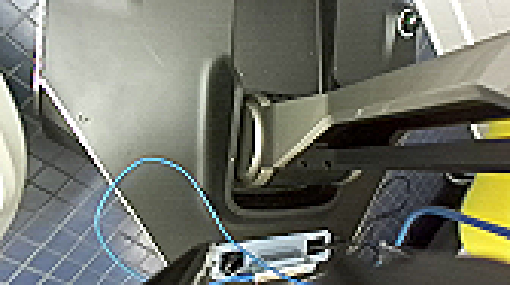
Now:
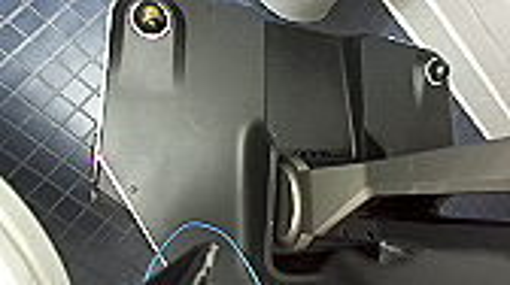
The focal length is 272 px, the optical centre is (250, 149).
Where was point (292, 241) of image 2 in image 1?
[253, 176]
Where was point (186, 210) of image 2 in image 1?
[143, 144]
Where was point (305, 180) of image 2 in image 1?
[268, 114]
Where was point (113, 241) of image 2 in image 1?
[69, 182]
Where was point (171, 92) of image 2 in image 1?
[127, 13]
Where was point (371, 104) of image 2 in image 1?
[342, 51]
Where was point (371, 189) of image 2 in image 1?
[331, 119]
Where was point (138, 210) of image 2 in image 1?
[89, 141]
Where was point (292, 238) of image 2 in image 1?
[253, 173]
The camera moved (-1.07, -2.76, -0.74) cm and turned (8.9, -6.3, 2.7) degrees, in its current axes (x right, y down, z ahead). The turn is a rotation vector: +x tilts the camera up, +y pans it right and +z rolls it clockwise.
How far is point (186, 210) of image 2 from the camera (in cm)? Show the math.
In image 1: (143, 144)
Lens distortion: small
Without the rotation = (143, 144) rotated by (-8.9, 6.3, -2.7) degrees = (176, 190)
Disparity in y = 190 - 210 = -20 px
Pixels from centre = 190 - 149 = 41 px
Depth = (focal length × move down - pixels from centre × move ahead) / disparity = (272 × (-2.76) - 41 × (-0.74)) / (-20) = (-750.72 - (-30.34)) / (-20) = -720.38 / (-20) = 36.0 cm
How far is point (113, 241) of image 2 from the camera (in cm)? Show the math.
In image 1: (69, 182)
Lens distortion: small
Without the rotation = (69, 182) rotated by (-8.9, 6.3, -2.7) degrees = (107, 230)
Disparity in y = 230 - 241 = -11 px
Pixels from centre = 230 - 149 = 81 px
Depth = (focal length × move down - pixels from centre × move ahead) / disparity = (272 × (-2.76) - 81 × (-0.74)) / (-11) = (-750.72 - (-59.94)) / (-11) = -690.78 / (-11) = 62.8 cm
